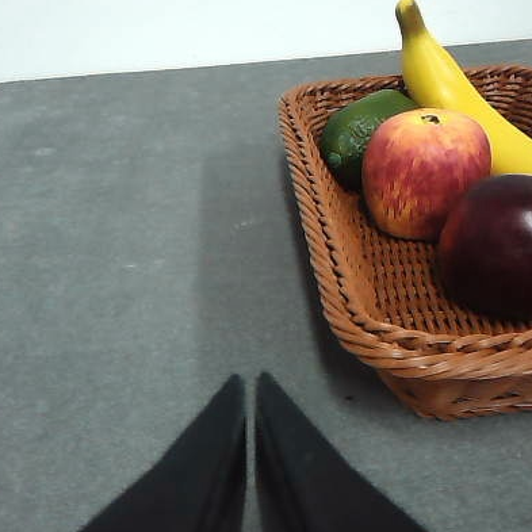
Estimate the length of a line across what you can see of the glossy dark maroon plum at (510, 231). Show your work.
Real span ≈ 6.6 cm
Edge pixels: (500, 318), (518, 174)
Span in pixels = √((518 - 500)² + (318 - 174)²) = 145 px
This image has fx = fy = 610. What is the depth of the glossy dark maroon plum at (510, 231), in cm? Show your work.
Depth = focal length · real span / span in pixels = 610 · 6.6 / 145 = 27.8 cm
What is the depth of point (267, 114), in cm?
57.0
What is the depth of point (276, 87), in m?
0.634
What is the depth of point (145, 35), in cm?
68.1
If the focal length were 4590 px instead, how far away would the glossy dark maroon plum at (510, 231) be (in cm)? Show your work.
Depth = focal length · real span / span in pixels = 4590 · 6.6 / 145 = 208.9 cm
